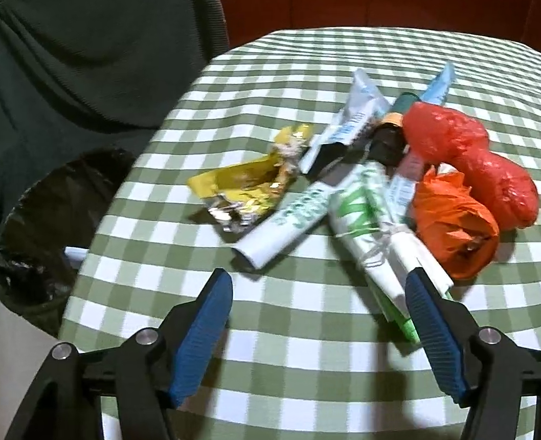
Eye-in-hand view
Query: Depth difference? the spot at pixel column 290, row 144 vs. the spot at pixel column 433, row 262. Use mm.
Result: 52
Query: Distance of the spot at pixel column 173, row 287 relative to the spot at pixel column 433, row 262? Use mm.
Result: 126
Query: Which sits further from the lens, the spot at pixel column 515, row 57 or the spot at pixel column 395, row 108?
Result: spot at pixel column 515, row 57
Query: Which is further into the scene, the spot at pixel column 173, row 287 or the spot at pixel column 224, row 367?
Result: spot at pixel column 173, row 287
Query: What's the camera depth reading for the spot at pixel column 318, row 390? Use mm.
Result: 119
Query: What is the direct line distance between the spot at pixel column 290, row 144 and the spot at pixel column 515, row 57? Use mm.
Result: 462
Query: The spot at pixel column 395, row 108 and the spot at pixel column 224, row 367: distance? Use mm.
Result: 194
